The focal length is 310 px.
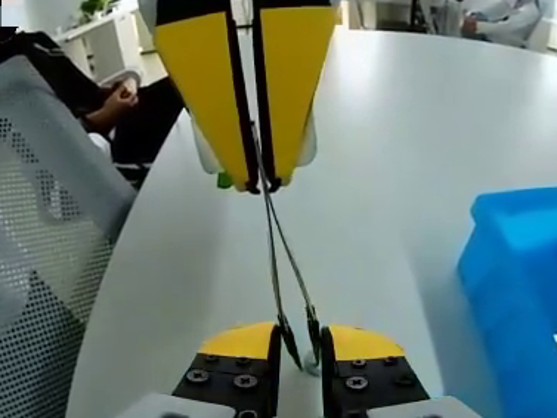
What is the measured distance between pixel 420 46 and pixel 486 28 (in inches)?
65.18

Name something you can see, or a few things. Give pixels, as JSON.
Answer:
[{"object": "tweezers", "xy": [277, 268]}]

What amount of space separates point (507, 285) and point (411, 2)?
1998 millimetres

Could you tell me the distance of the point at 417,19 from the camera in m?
1.785

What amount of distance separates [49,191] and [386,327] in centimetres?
24.5

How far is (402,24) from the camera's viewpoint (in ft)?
6.871

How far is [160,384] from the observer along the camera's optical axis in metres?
0.136

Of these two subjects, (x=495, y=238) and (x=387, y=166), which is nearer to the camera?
(x=495, y=238)

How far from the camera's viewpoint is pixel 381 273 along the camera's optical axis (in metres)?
0.176

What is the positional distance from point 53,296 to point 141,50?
4.261 m

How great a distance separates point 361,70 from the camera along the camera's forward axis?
42.4 centimetres

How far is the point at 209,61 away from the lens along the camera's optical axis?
0.072m

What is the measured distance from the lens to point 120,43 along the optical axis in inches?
102.18

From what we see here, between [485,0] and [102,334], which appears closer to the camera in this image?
[102,334]

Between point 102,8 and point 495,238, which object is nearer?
point 495,238

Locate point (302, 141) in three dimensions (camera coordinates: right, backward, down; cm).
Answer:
(0.6, -7.4, -1.6)

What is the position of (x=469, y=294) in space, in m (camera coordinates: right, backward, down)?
(0.109, -0.152, 0.052)

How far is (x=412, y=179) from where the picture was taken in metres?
0.235
